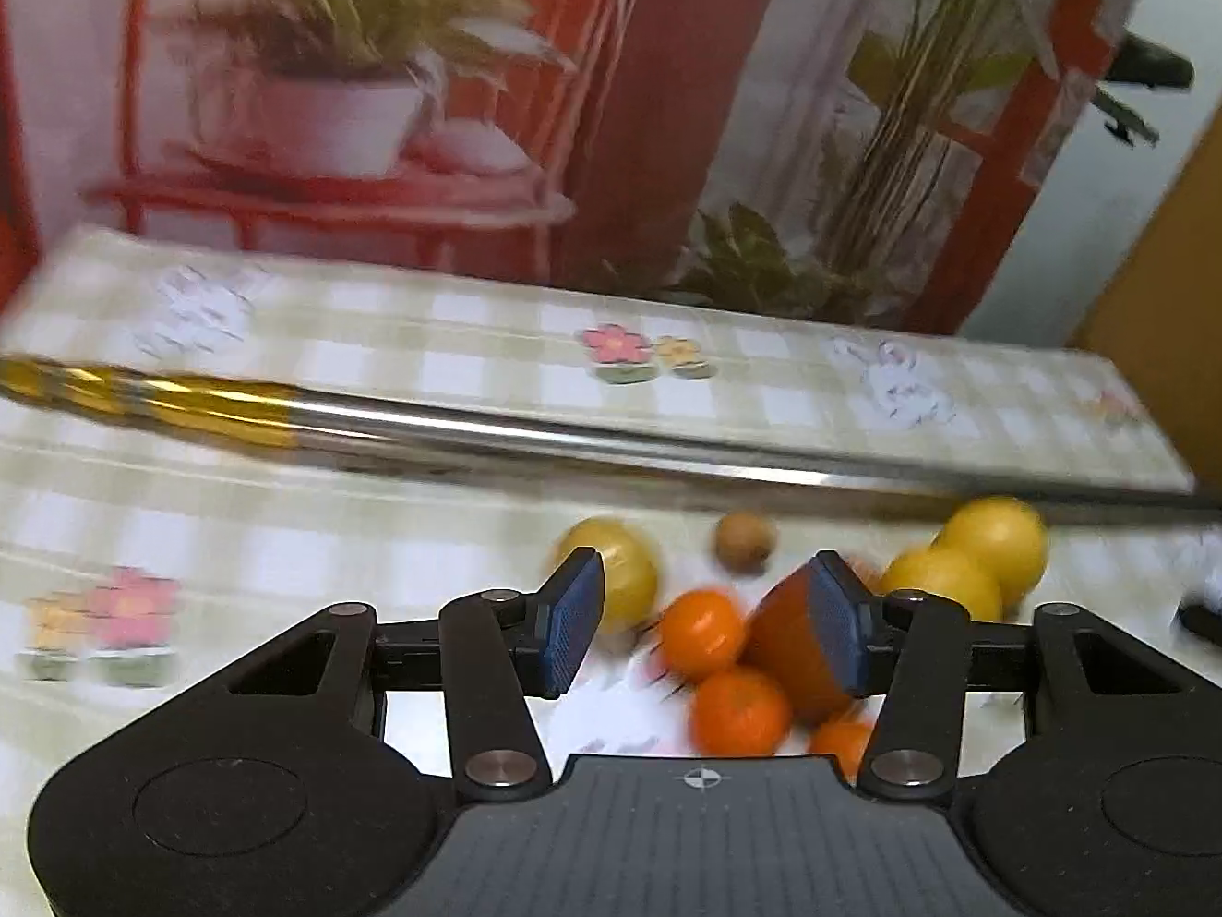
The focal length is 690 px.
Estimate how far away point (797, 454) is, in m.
0.349
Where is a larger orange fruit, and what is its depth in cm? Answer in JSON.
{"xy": [794, 650], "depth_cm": 25.1}
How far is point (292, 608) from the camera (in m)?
0.231
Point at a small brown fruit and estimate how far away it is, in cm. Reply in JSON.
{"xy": [744, 539], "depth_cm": 30.6}
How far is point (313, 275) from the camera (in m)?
0.373
